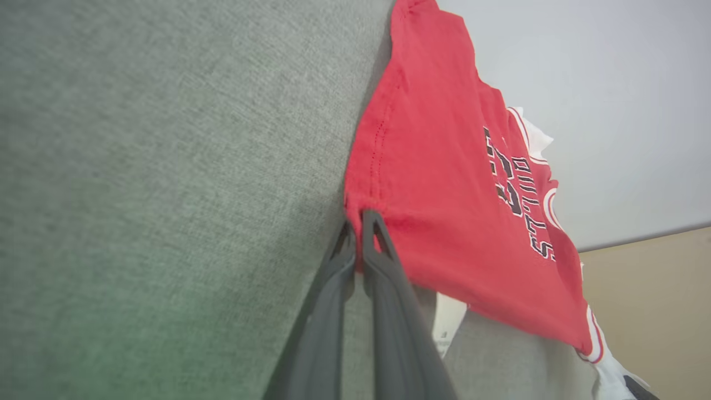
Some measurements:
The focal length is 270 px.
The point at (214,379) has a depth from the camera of 0.087 m.
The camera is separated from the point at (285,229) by 0.110 m.
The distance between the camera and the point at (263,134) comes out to 0.110 m.
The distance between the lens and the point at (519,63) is 0.555 m.
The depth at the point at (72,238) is 0.070 m.
